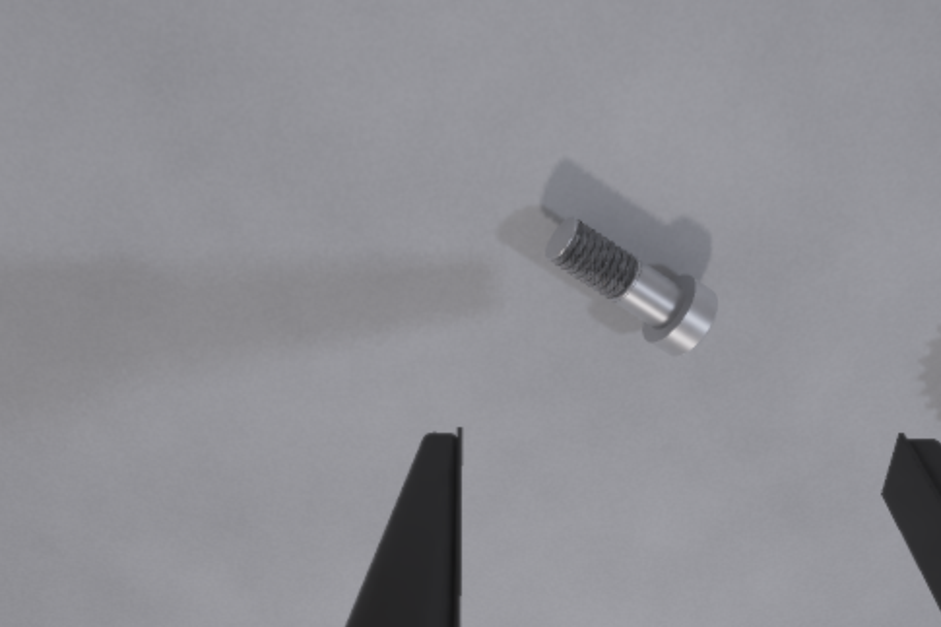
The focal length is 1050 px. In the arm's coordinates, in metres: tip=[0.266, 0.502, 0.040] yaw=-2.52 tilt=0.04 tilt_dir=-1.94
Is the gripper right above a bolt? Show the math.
Bolt: pixel (637, 288)
Where the gripper would land: (618, 290)
Gap right in the picture ~ 0.003 m
Gap up in the picture ~ 0.000 m
Picture right, in the arm's axes = (cos(yaw), sin(yaw)) = (cos(-2.52), sin(-2.52)) = (-0.813, -0.582)
Picture up, in the arm's axes = (-sin(yaw), cos(yaw)) = (0.582, -0.813)
Move = gap right * picture right + gap up * picture up = 0.003 * (-0.813, -0.582) + 0.000 * (0.582, -0.813) = (-0.002, -0.002) m
Goal = tip + move = (0.266, 0.502) + (-0.002, -0.002) = (0.264, 0.500) m
Length of the move = sqrt((-0.002)**2 + (-0.002)**2) = 0.003 m
Lined up (within 0.02 m)? 0.003 < 0.02, so yes
